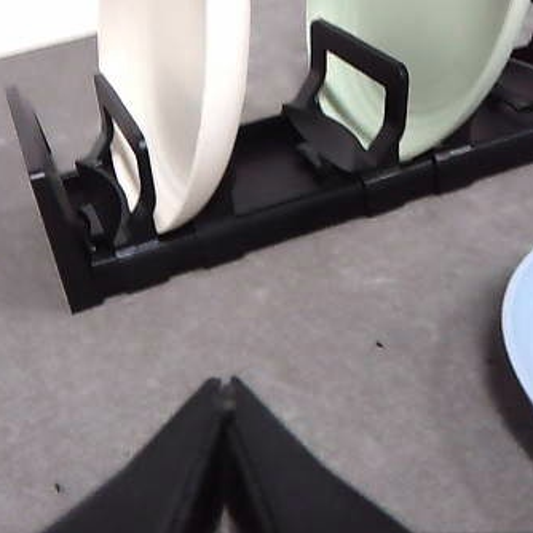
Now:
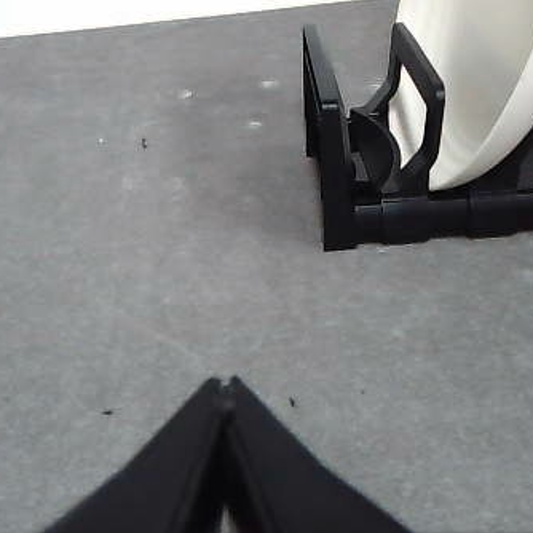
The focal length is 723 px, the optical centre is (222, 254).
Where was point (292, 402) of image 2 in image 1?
[58, 488]
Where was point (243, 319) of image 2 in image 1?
out of view
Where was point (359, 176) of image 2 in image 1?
[94, 228]
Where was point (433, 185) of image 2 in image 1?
[160, 228]
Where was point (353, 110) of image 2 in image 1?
[78, 162]
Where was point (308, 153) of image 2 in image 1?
[41, 215]
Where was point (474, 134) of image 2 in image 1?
[187, 171]
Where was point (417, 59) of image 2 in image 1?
[118, 109]
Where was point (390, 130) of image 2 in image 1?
[115, 175]
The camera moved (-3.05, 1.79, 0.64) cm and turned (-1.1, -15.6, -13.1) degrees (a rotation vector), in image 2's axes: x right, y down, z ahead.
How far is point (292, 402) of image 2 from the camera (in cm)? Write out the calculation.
In image 1: (58, 488)
Lens distortion: small
Without the rotation = (58, 488) rotated by (1.1, 15.6, 13.1) degrees = (211, 446)
Shift in x = 211 - 292 = -81 px
Pixels from centre = 211 - 222 = -11 px
Depth = (focal length * move right - pixels from centre * move ahead) / shift = (723 * (-3.05) - (-11) * 0.64) / (-81) = (-2205.15 - (-7.04)) / (-81) = -2198.11 / (-81) = 27.1 cm
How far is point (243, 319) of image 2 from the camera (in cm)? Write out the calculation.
In image 1: out of view, so can't triangulate
Depth ~ 32.2 cm
